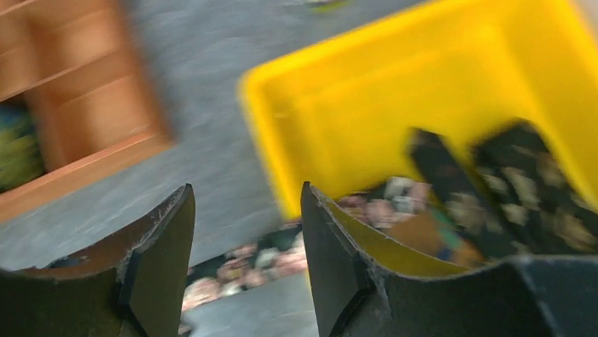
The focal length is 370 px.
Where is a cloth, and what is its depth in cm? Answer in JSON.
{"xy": [557, 226], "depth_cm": 26.7}
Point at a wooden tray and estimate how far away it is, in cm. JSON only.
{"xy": [24, 14], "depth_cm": 35.3}
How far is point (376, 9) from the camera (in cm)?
34.6
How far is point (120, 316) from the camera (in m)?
0.064
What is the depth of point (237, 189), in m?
0.331
